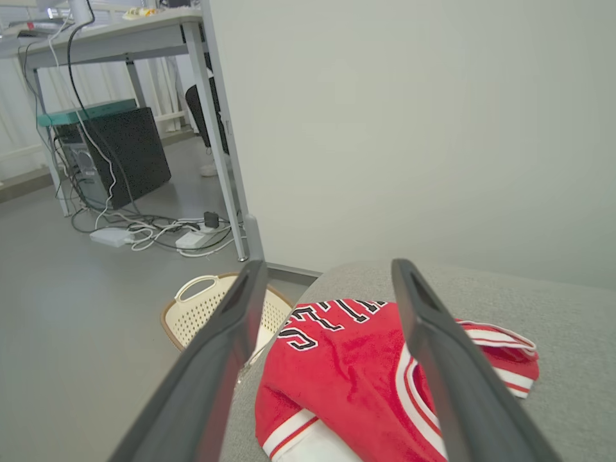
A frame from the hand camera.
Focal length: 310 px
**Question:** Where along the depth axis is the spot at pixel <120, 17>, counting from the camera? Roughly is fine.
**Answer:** approx. 97 centimeters

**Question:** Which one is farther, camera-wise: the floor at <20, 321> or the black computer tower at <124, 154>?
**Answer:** the black computer tower

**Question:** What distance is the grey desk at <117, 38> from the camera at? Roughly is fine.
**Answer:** approx. 94 centimeters

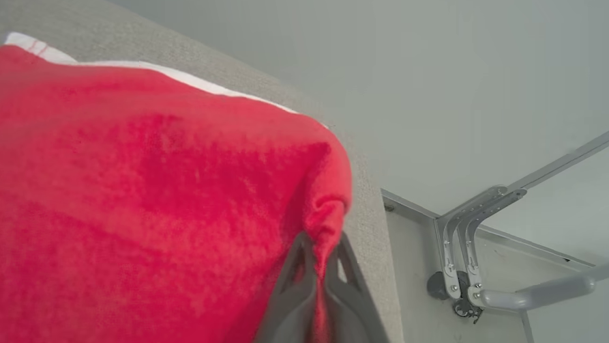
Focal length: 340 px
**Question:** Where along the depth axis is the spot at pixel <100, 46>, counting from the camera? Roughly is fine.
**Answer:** approx. 21 centimeters

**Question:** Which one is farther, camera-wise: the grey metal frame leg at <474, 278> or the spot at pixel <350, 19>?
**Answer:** the grey metal frame leg at <474, 278>

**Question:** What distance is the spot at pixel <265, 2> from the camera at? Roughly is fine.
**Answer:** approx. 48 centimeters

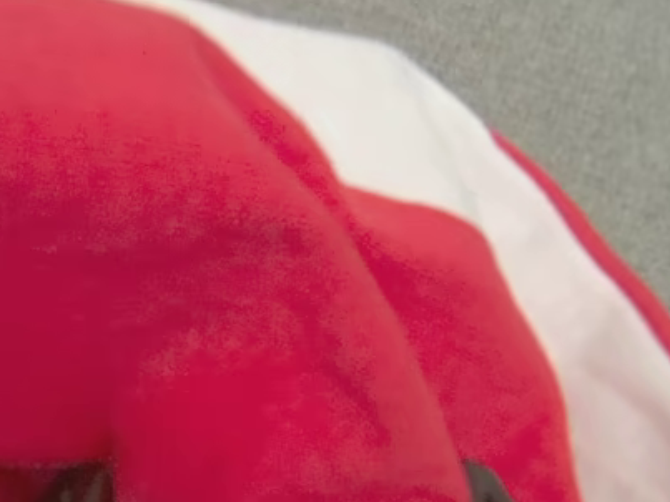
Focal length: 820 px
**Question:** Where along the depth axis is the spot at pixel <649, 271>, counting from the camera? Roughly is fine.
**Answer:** approx. 17 centimeters

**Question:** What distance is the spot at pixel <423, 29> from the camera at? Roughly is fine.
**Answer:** approx. 19 centimeters

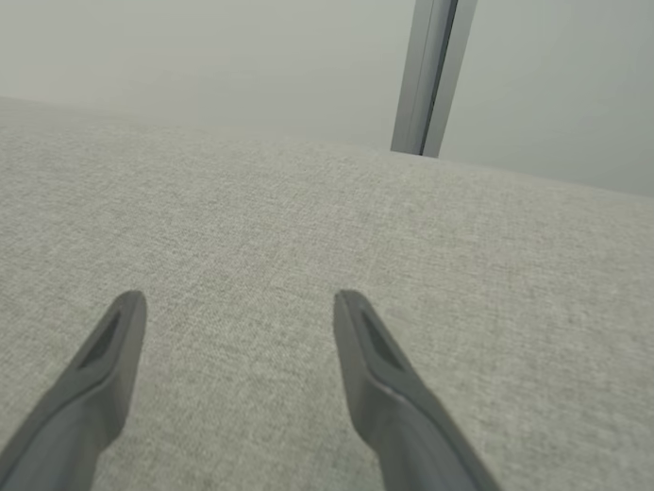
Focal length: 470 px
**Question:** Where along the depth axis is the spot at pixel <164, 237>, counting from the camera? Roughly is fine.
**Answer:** approx. 17 centimeters

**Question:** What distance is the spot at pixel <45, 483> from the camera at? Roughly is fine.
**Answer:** approx. 6 centimeters

